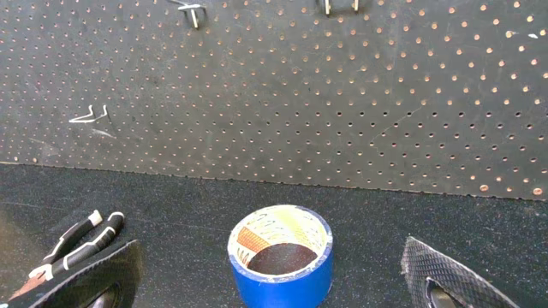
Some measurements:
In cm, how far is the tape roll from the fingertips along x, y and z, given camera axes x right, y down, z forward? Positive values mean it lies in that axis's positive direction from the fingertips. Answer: 0.9, 4.1, 18.8
